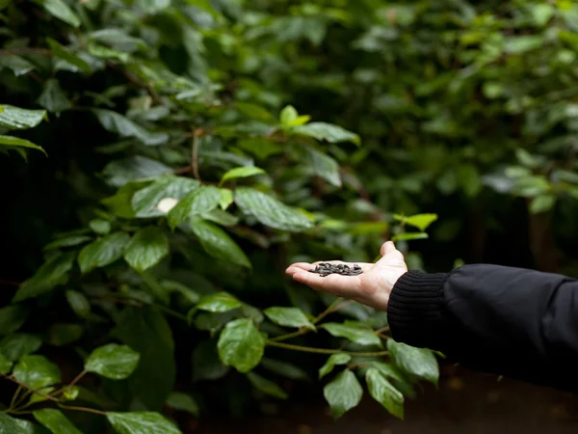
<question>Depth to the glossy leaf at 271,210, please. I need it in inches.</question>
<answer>About 49.5 inches</answer>
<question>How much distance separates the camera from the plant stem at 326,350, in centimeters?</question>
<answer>About 128.6 centimeters</answer>
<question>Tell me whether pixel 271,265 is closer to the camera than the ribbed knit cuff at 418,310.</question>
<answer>No</answer>
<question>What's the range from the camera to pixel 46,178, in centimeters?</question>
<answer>About 149.2 centimeters</answer>
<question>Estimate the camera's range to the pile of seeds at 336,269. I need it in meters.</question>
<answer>About 1.166 meters</answer>
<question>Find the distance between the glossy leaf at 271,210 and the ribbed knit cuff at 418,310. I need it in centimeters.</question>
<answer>About 30.3 centimeters</answer>
